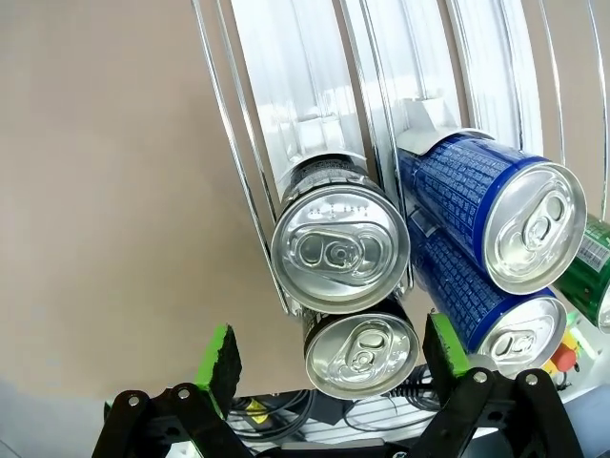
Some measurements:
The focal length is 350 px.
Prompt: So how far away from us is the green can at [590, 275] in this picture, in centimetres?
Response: I'd estimate 13.2 cm.

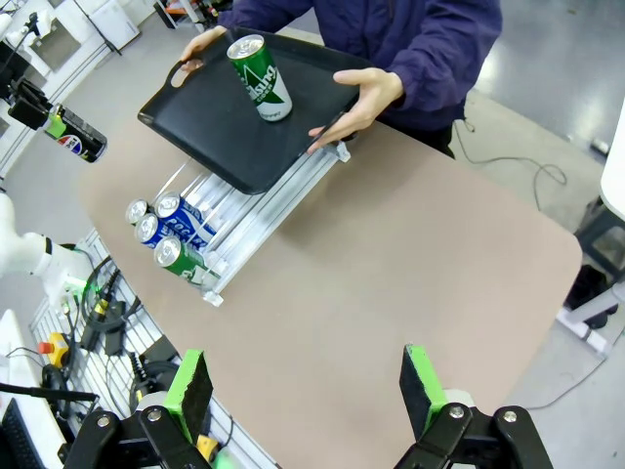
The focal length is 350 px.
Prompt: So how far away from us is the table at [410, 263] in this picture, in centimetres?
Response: I'd estimate 56.0 cm.

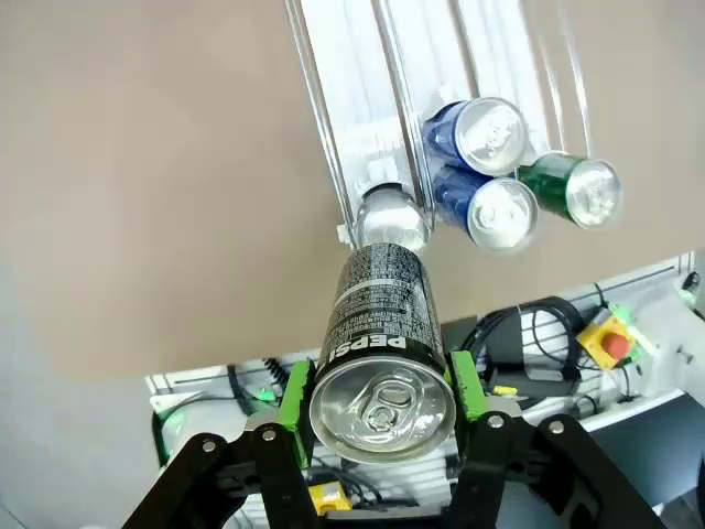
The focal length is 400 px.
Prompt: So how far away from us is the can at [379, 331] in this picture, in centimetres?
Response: I'd estimate 13.4 cm.

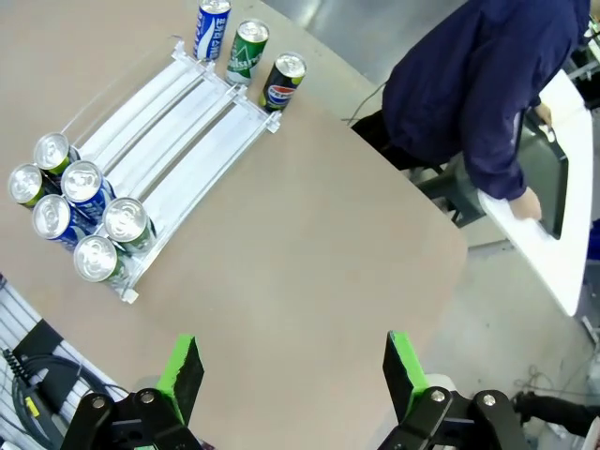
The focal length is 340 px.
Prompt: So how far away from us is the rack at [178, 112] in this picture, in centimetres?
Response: I'd estimate 52.3 cm.

